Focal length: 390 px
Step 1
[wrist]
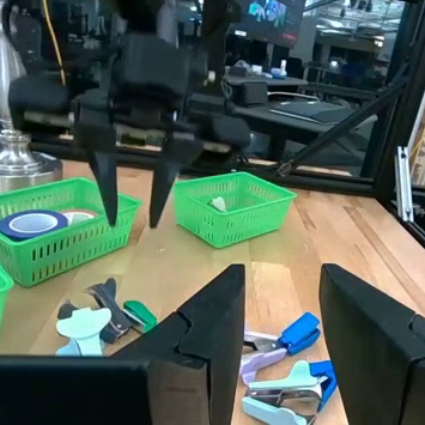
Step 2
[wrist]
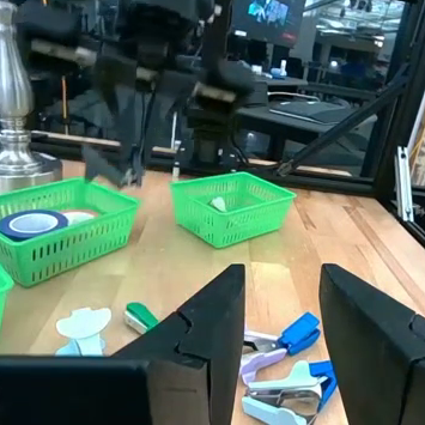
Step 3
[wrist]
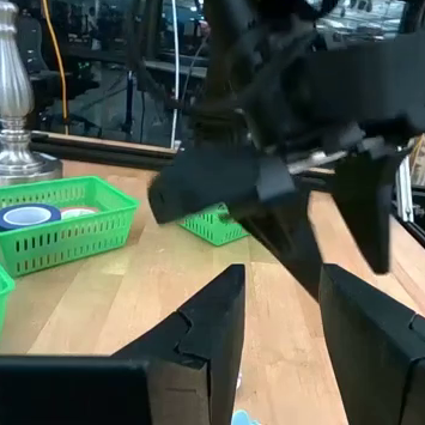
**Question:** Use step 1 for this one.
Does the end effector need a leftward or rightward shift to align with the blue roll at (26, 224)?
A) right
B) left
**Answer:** B

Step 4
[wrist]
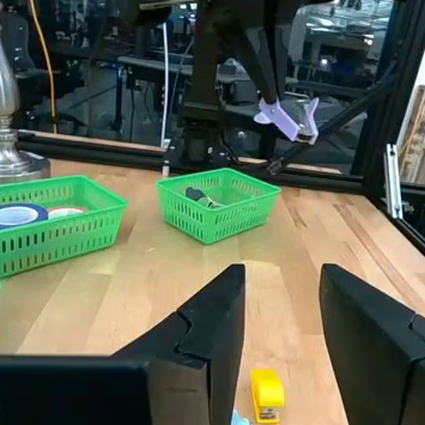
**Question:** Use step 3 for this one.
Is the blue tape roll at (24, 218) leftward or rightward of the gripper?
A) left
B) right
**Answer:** A

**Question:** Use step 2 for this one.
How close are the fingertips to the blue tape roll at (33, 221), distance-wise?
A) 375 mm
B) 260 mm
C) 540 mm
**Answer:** A

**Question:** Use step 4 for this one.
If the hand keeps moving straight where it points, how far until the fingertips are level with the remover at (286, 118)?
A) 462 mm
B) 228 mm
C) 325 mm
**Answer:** B

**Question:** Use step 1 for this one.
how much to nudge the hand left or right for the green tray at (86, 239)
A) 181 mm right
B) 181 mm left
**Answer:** B

